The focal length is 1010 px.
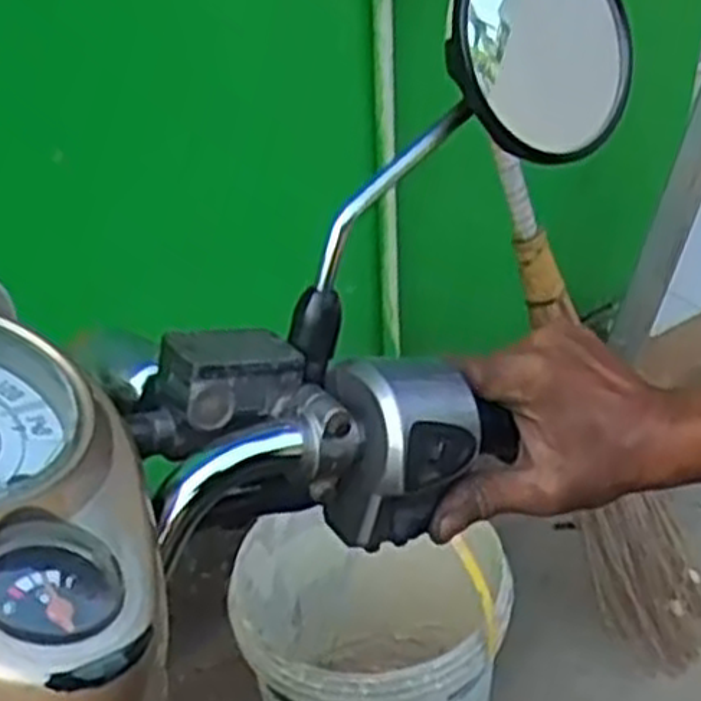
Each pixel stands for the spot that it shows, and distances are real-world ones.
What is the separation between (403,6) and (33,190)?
2.346 feet

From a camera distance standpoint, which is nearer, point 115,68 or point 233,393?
point 233,393

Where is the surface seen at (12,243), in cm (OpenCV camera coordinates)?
(-51.7, -16.1, 160.3)

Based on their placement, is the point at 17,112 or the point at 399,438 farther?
the point at 17,112

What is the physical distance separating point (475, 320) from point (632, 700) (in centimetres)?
54.8

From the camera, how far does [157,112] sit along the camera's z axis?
141.8 centimetres

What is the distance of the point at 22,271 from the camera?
63.95 inches

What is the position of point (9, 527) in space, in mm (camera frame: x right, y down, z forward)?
(-104, 55, 314)

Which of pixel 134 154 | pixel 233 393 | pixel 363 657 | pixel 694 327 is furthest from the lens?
pixel 694 327

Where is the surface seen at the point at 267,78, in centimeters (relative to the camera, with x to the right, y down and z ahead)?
(-10.2, -33.6, 129.3)

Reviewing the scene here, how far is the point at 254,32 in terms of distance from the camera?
1.250 metres

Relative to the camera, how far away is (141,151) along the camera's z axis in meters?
1.475

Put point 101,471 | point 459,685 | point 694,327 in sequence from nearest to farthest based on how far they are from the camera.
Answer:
point 101,471 < point 459,685 < point 694,327

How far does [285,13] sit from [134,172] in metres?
0.406

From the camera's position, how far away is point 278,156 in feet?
4.570

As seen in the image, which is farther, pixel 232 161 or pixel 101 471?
pixel 232 161

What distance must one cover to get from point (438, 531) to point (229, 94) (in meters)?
1.011

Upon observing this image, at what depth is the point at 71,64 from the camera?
140.0cm

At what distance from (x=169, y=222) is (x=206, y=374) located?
1.172 metres

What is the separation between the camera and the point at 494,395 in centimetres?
46.2

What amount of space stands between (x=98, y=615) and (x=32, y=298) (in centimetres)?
141.4

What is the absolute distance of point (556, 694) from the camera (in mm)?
1280

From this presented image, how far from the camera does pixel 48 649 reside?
11.47 inches
